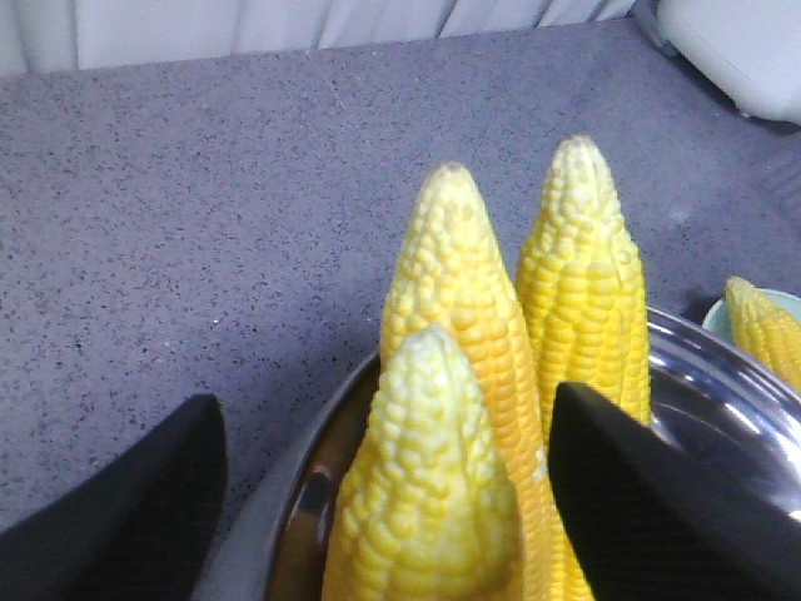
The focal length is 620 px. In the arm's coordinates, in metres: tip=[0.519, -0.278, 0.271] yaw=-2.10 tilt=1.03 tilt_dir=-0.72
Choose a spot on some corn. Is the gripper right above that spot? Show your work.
Corn: pixel (452, 282)
Spot straight below the gripper: (386, 429)
Gap right in the picture ≈ 0.018 m
Gap up in the picture ≈ 0.041 m
Picture right, in the arm's axes = (cos(yaw), sin(yaw)) = (cos(-2.10), sin(-2.10)) = (-0.505, -0.863)
Picture up, in the arm's axes = (-sin(yaw), cos(yaw)) = (0.863, -0.505)
Move = gap right × picture right + gap up × picture up = 0.018 × (-0.505, -0.863) + 0.041 × (0.863, -0.505) = (0.026, -0.036) m
New position = tip + move = (0.519, -0.278) + (0.026, -0.036) = (0.545, -0.314) m
Length of the move = √(0.026² + (-0.036)²) = 0.044 m
Lined up (within 0.02 m)? 0.044 ≥ 0.02, so no
